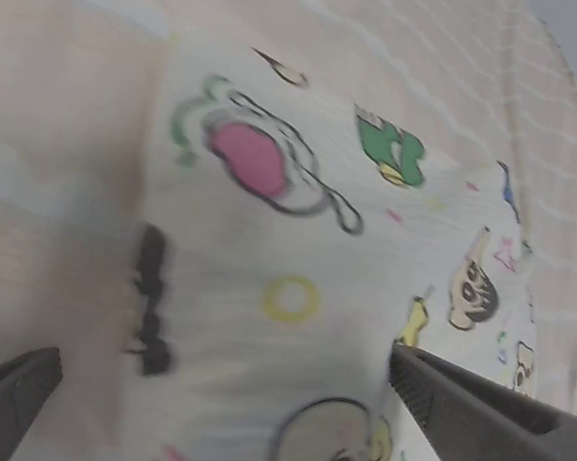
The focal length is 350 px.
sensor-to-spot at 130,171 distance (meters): 0.095
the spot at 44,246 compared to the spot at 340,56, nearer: spot at 44,246
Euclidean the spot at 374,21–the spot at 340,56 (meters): 0.078
